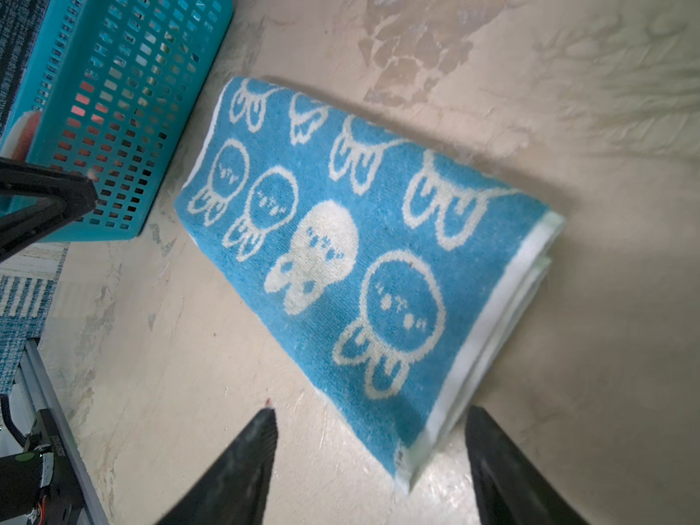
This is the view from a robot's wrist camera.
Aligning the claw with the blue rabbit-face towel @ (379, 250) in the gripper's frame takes 0.7cm right and 2.3cm up.
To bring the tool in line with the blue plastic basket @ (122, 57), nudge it left.
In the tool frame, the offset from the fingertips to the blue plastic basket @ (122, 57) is 21.8cm left, 11.9cm up and 25.3cm forward.
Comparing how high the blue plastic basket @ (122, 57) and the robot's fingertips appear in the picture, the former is higher.
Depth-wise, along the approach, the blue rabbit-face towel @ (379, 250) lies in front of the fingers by 7.5cm.
